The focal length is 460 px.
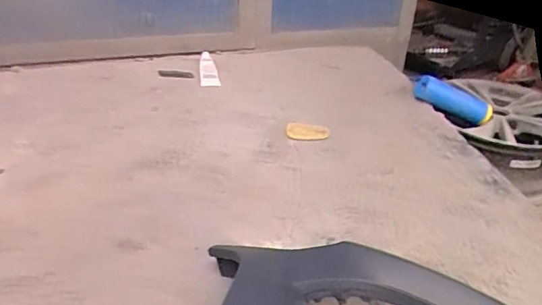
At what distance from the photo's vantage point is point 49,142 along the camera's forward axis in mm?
983

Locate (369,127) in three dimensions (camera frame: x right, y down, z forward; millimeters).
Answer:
(271, -68, 1261)

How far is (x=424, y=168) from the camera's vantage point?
110.9cm

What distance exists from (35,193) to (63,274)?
22.9cm

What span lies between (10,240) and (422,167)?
0.882 meters

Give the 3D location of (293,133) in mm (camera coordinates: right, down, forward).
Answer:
(58, -48, 1172)

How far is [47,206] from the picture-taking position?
0.834 m

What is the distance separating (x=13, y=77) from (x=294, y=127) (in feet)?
2.590

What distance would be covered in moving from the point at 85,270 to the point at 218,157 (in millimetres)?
390

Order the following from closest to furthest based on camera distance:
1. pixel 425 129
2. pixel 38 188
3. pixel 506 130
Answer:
1. pixel 38 188
2. pixel 425 129
3. pixel 506 130

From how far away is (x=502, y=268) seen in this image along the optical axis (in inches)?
34.42

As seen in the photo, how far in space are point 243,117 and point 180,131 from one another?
0.675ft

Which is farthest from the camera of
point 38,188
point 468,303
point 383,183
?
point 383,183

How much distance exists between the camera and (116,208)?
835 millimetres

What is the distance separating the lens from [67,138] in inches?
39.60

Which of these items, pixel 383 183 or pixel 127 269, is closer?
pixel 127 269

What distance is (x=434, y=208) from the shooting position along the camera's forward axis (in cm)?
99.0

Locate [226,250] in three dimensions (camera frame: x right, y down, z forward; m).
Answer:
(-0.067, 0.150, 0.697)

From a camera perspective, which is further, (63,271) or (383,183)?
(383,183)

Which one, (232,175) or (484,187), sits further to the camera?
(484,187)

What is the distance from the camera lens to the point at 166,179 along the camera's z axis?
89.2 centimetres

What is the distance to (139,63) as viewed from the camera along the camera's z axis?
152.7cm

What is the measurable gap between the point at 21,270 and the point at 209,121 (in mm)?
591
